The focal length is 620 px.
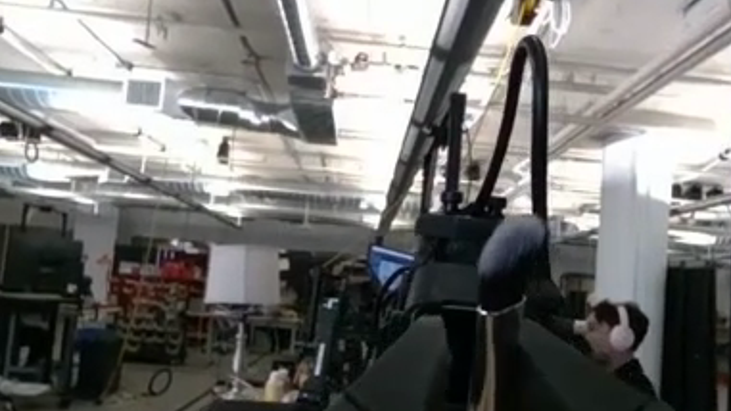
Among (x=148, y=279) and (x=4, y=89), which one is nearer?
(x=4, y=89)

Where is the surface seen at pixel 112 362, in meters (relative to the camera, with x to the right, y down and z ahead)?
(-2.112, 1.317, 5.303)

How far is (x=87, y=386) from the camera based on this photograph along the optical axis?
5272 millimetres

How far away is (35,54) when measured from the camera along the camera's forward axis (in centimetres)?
464.9

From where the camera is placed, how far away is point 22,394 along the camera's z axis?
4.987 m

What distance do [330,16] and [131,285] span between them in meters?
3.129

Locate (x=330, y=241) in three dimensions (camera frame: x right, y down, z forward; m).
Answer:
(-0.299, 0.325, 5.629)

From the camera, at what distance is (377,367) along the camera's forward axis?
8.4cm

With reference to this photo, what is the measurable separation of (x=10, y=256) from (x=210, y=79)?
2251 millimetres

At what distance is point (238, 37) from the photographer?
4.137 metres

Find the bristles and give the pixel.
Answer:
[513,252]

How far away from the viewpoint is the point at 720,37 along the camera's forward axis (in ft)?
9.792

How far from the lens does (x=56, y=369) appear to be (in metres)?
5.107

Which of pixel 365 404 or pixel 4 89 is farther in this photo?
pixel 4 89

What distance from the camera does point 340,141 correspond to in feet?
18.013

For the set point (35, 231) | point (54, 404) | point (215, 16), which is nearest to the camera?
point (215, 16)

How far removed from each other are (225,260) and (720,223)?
449.4 cm

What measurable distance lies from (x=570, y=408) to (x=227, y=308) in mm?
2375
